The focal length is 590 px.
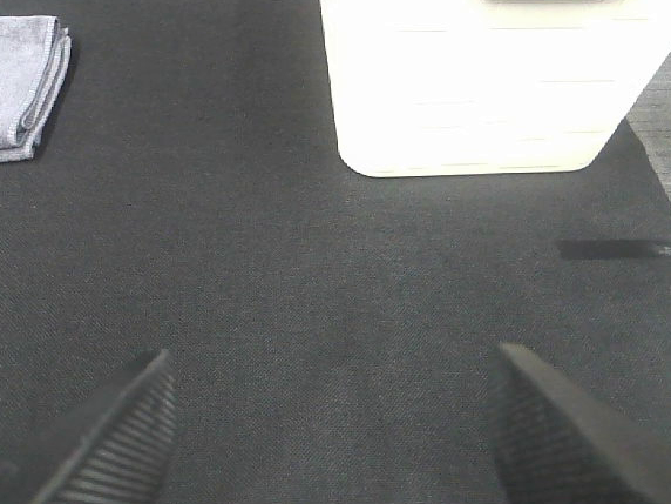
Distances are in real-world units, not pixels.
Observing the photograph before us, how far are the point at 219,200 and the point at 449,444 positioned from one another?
0.238 m

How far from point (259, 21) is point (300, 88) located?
0.110 m

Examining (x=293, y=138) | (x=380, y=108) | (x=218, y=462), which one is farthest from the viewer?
(x=293, y=138)

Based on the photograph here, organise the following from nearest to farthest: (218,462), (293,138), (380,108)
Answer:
(218,462) → (380,108) → (293,138)

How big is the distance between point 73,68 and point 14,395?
1.019 feet

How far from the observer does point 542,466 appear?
94 millimetres

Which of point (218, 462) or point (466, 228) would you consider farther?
point (466, 228)

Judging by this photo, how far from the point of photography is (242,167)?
468mm

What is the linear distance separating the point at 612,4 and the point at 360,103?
0.523 ft

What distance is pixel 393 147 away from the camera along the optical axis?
0.433 m

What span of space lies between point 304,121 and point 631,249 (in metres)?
0.276

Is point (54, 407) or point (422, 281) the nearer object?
point (54, 407)

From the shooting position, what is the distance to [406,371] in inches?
14.63

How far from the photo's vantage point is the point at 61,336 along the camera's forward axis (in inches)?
14.70

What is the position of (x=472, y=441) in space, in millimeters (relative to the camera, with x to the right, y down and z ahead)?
(80, 110, 348)

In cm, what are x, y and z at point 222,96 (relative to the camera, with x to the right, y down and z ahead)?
(-10.0, -13.7, 51.7)

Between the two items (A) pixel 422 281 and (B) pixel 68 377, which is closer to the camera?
(B) pixel 68 377

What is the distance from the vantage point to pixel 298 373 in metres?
0.367

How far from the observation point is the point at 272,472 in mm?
332

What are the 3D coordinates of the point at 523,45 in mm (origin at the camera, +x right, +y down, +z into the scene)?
(114, -125, 356)

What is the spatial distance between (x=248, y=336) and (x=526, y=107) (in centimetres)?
24.4

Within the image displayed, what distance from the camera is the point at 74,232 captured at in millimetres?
422

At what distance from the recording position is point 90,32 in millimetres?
560
